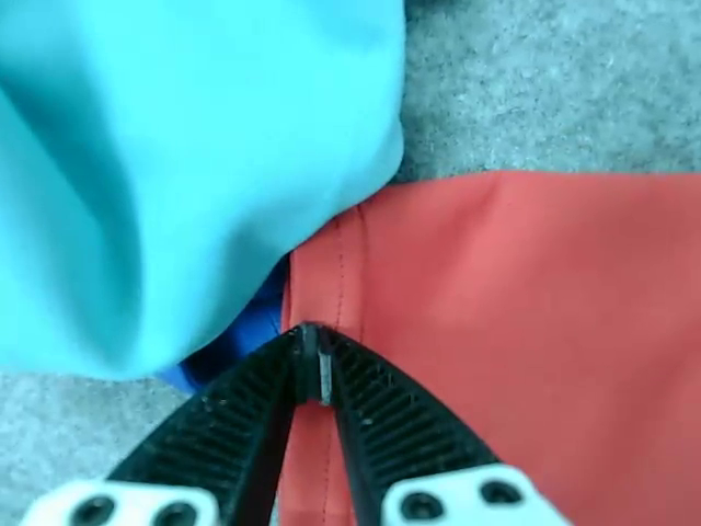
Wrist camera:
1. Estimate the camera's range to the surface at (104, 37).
8.1cm.
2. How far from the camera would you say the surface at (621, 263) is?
Its depth is about 13.0cm.
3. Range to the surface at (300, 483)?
The camera is 12.7cm from the surface at (300, 483).
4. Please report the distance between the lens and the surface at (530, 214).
About 13.0cm from the camera.
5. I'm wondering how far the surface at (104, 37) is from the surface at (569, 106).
About 11.8cm.
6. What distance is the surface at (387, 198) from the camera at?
13.0cm from the camera.
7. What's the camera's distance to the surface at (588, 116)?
Around 13.9cm.
